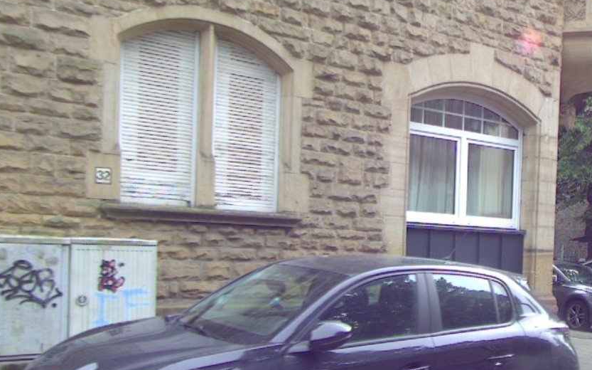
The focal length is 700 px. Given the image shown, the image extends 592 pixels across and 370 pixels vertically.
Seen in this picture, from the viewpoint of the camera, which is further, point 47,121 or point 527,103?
point 527,103

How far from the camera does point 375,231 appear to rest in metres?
8.28

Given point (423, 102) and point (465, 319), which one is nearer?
point (465, 319)

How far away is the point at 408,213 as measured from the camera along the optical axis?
887 cm

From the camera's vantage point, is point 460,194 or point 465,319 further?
point 460,194

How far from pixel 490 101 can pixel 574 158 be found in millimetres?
12519

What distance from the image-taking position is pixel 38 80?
6.44m

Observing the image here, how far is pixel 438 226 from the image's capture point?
9.03m

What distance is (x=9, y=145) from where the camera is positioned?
627cm

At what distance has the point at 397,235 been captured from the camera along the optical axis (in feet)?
27.7

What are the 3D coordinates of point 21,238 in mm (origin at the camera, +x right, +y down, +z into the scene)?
(-2220, 423, 5886)

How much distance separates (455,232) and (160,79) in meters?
4.26

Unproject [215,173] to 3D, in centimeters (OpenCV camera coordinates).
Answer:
(-82, -10, 745)

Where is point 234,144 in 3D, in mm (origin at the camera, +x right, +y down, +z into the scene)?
(-631, -398, 7588)

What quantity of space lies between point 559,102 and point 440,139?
242cm

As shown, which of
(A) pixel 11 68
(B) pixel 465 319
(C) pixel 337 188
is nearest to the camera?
(B) pixel 465 319

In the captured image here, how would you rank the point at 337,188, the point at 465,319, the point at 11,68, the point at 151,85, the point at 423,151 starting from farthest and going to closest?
the point at 423,151, the point at 337,188, the point at 151,85, the point at 11,68, the point at 465,319

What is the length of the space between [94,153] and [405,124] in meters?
4.01

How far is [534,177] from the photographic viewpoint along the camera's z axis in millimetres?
9761

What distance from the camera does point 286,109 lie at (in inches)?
305

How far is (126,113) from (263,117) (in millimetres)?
1506

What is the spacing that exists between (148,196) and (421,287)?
11.5 ft

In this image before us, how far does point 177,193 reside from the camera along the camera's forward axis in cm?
723
